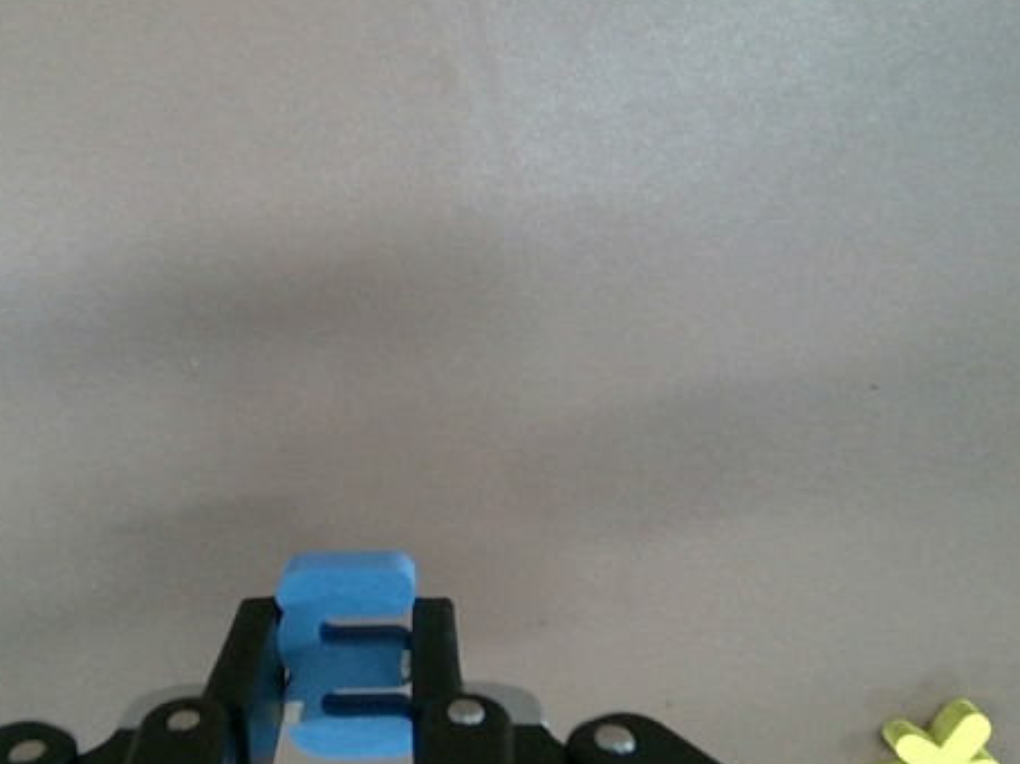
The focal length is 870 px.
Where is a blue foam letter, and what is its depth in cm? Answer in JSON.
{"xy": [346, 682], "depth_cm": 15.1}
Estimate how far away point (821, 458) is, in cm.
22.2
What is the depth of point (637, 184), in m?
0.215
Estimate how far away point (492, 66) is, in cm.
21.3
